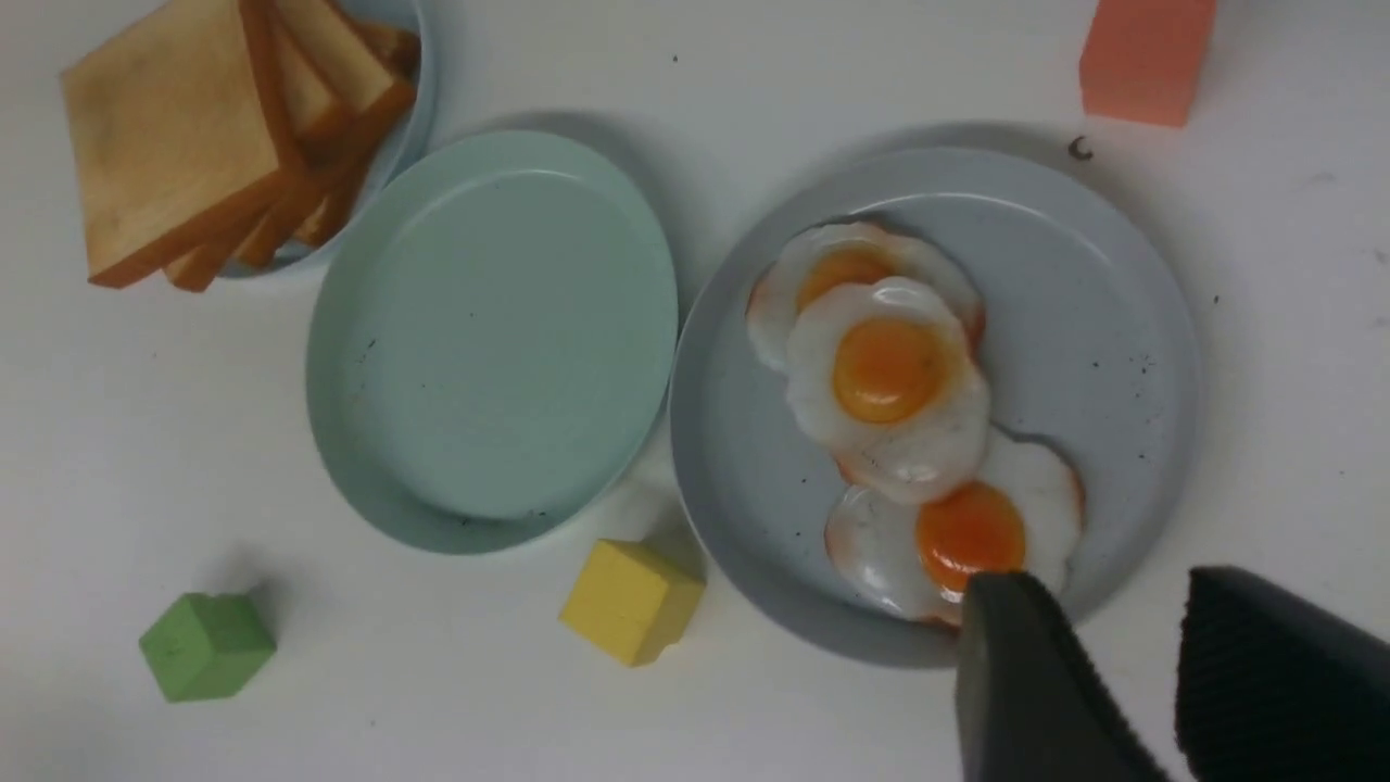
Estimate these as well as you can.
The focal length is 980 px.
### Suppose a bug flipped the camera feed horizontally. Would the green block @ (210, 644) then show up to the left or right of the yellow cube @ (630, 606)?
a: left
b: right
b

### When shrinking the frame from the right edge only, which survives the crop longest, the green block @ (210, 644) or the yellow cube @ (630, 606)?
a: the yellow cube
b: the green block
b

